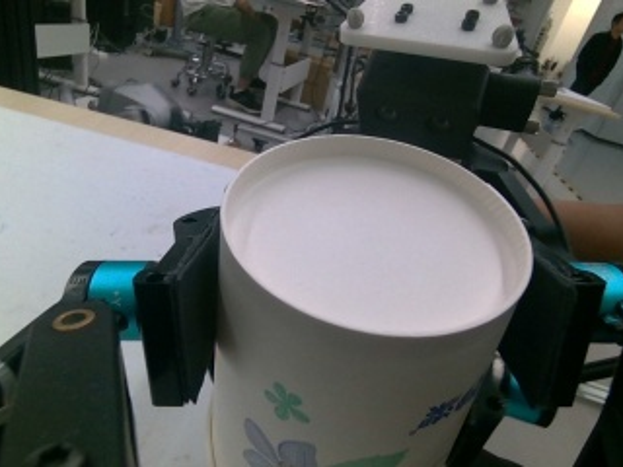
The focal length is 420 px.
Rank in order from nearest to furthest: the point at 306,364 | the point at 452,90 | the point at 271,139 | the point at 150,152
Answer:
the point at 306,364 < the point at 452,90 < the point at 150,152 < the point at 271,139

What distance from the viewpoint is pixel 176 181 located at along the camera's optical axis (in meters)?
0.425

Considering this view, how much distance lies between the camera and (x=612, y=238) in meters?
0.268

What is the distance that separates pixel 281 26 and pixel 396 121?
2.545 meters

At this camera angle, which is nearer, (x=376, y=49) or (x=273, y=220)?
(x=273, y=220)

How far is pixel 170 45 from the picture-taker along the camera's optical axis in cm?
401.7

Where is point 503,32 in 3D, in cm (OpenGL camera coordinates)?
(5.4, 5.7, -11.9)

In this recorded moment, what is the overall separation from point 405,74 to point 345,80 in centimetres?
163.4

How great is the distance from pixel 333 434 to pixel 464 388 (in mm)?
26

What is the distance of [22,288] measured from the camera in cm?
25.6

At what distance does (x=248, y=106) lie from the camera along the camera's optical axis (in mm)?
2886

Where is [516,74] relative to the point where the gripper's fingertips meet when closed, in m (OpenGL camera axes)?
(0.059, 0.060, -0.026)

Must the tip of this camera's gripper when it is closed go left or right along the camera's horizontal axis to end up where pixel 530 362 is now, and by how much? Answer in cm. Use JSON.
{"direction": "right", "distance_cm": 3.5}

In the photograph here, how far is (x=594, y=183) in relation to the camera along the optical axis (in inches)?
126.52

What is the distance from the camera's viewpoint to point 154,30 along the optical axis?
430.8cm

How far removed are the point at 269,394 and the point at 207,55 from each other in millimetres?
3535

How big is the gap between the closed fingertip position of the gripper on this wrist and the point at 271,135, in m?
2.501

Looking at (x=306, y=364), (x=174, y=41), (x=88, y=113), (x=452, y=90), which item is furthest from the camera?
(x=174, y=41)

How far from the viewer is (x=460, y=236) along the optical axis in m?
0.089

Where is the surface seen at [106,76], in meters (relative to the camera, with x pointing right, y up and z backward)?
(-1.381, 1.054, -2.820)

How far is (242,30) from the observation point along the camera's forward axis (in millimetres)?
2674

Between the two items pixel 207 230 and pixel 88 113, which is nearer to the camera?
pixel 207 230

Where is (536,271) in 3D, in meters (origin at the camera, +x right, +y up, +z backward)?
(0.045, -0.008, -0.085)

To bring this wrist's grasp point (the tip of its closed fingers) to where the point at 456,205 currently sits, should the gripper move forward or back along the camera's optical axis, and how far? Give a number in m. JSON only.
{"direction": "back", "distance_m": 0.017}

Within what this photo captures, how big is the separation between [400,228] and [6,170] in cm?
40.3

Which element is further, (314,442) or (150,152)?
(150,152)

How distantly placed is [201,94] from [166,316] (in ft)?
10.178
